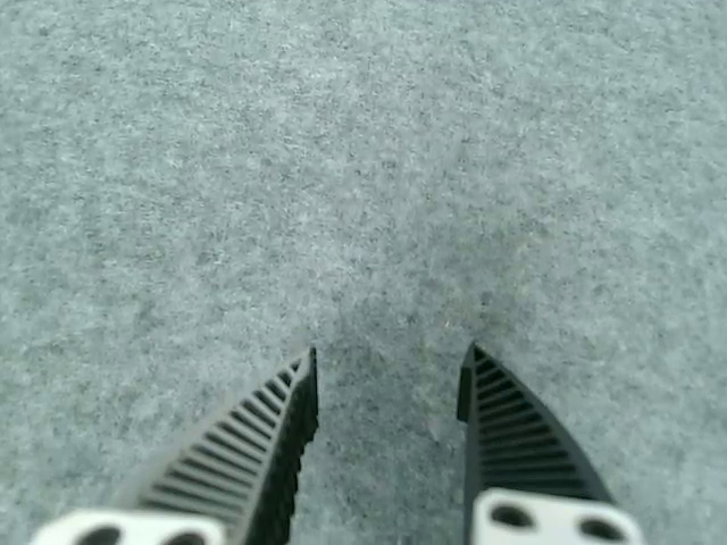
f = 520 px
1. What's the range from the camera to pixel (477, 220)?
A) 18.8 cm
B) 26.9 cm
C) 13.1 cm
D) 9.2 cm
A) 18.8 cm
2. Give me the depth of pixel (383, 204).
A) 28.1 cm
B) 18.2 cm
B) 18.2 cm
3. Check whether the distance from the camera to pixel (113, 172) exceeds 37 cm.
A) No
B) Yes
A) No
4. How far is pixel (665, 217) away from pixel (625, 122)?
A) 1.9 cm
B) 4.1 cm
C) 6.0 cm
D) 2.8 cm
B) 4.1 cm
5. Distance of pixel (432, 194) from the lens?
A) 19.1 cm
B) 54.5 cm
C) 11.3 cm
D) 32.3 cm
A) 19.1 cm
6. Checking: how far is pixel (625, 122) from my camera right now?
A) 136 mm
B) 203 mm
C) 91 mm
B) 203 mm
